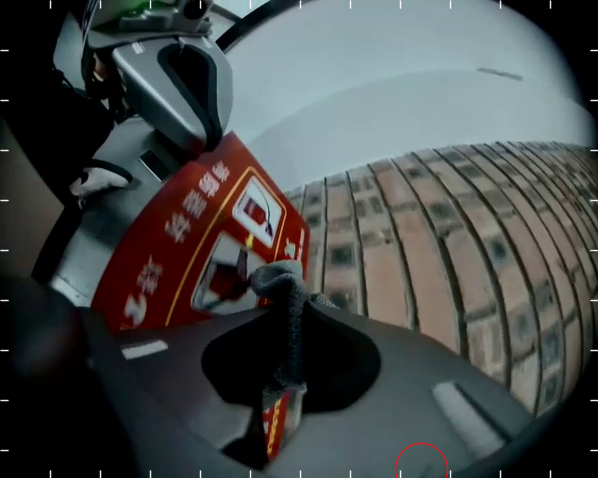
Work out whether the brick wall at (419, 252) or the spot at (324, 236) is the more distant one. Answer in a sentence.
I'd go with the spot at (324, 236).
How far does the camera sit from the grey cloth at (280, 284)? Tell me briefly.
Estimated at 0.108 m.
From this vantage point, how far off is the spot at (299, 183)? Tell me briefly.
Roughly 0.405 m.
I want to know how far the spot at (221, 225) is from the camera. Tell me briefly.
Approximately 0.109 m.
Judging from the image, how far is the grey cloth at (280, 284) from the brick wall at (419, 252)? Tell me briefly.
roughly 0.184 m
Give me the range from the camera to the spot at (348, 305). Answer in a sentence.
The spot at (348, 305) sits about 0.167 m away.
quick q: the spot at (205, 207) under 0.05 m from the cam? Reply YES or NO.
NO
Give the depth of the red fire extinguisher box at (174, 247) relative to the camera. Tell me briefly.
Around 0.074 m.
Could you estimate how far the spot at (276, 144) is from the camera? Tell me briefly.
0.333 m from the camera.
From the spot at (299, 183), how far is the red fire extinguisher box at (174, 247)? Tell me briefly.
0.378 m or so.
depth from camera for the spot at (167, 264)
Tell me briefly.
0.068 m or so.
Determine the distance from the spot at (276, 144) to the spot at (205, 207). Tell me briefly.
Close to 0.317 m.
